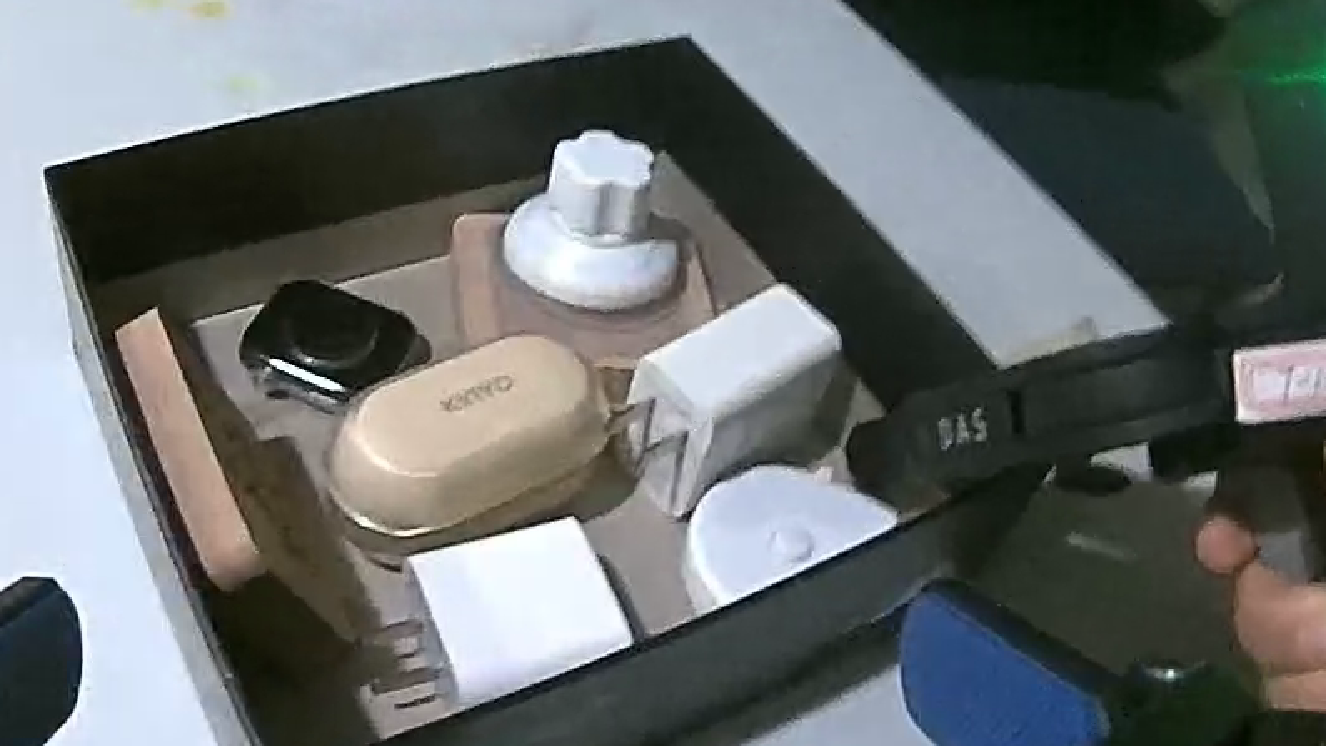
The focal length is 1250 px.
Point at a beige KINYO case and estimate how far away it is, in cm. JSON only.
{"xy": [471, 444], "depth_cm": 28.6}
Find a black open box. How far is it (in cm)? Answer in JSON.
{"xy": [210, 609], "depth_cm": 23.5}
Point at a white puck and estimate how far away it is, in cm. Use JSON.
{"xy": [771, 536], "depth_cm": 30.1}
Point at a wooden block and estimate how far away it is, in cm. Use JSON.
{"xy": [476, 282], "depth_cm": 35.2}
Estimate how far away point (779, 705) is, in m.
0.29
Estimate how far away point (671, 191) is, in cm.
38.7
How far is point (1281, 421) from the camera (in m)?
0.17
